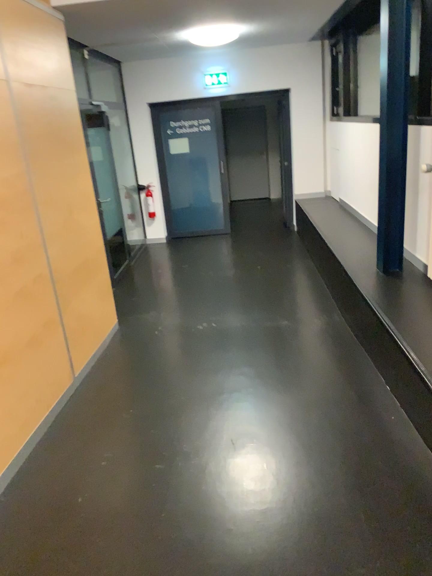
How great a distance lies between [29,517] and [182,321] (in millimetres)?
2438

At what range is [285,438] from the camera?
2.47 metres

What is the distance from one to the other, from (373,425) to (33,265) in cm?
207

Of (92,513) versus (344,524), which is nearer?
(344,524)

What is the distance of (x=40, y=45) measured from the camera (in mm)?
3078

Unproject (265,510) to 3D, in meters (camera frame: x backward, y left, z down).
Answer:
(-1.98, -0.21, 0.95)

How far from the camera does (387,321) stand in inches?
112

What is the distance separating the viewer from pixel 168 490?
2.16 m

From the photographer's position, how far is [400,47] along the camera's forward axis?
3.24 meters

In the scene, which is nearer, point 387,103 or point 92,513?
point 92,513

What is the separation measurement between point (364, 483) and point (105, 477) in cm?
120

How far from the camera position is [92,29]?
13.6ft

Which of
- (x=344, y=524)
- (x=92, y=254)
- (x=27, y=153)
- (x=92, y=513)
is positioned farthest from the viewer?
(x=92, y=254)

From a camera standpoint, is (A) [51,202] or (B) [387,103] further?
(B) [387,103]

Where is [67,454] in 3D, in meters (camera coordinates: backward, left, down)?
(-2.50, 0.77, 0.90)

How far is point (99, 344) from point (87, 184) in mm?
1315

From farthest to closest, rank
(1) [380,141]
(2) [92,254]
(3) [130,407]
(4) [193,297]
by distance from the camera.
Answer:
(4) [193,297], (2) [92,254], (1) [380,141], (3) [130,407]

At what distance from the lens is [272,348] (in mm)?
3633

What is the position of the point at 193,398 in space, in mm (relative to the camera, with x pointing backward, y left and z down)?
(-3006, 135, 734)

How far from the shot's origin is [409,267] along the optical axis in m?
3.41

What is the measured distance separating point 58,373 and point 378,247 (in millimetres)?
2517

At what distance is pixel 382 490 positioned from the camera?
2.03 m

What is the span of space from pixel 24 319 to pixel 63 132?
1.49 metres
